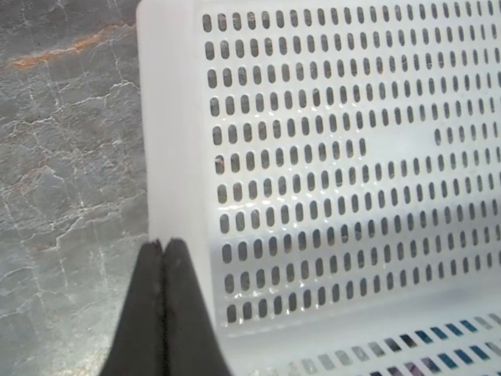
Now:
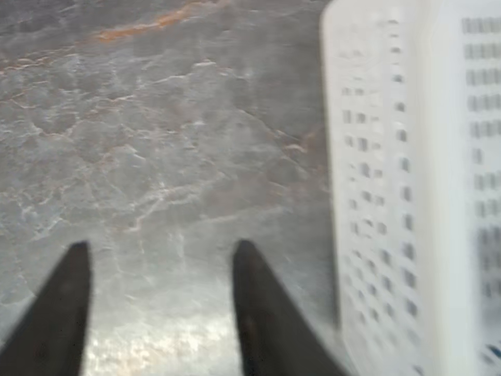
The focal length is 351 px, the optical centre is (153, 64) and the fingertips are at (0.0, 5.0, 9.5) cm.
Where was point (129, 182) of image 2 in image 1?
[48, 202]
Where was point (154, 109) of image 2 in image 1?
[72, 130]
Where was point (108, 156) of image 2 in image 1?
[27, 177]
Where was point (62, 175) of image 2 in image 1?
out of view
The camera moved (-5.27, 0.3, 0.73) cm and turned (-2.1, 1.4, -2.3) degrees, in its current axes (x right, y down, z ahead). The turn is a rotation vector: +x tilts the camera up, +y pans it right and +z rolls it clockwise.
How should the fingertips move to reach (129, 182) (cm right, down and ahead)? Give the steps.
Match in image 1: (48, 202)
Lens distortion: small
Corrected for the turn = (48, 202) rotated by (2.1, -1.4, 2.3) degrees = (35, 184)
Shift in x = 35 - 129 = -94 px
Pixels from centre = 35 - 153 = -118 px
Depth = (focal length × move right - pixels from centre × move ahead) / shift = (351 × (-5.27) - (-118) × 0.73) / (-94) = (-1849.77 - (-86.14)) / (-94) = -1763.63 / (-94) = 18.8 cm
Right of the camera ≈ -1.3 cm
Down from the camera ≈ 5.9 cm
Offset = (right, down, depth) - fingertips = (-1.3, 5.9, 18.8) - (0.0, 5.0, 9.5) = (-1.3, 0.9, 9.3) cm
Between the fingers? no
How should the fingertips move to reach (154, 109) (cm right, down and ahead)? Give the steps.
Match in image 1: (72, 130)
Lens distortion: small
Corrected for the turn = (72, 130) rotated by (2.1, -1.4, 2.3) degrees = (61, 114)
Shift in x = 61 - 154 = -93 px
Pixels from centre = 61 - 153 = -92 px
Depth = (focal length × move right - pixels from centre × move ahead) / shift = (351 × (-5.27) - (-92) × 0.73) / (-93) = (-1849.77 - (-67.16)) / (-93) = -1782.61 / (-93) = 19.2 cm
Right of the camera ≈ 0.0 cm
Down from the camera ≈ 2.3 cm
Offset = (right, down, depth) - fingertips = (0.0, 2.3, 19.2) - (0.0, 5.0, 9.5) = (0.0, -2.7, 9.7) cm
Between the fingers? no
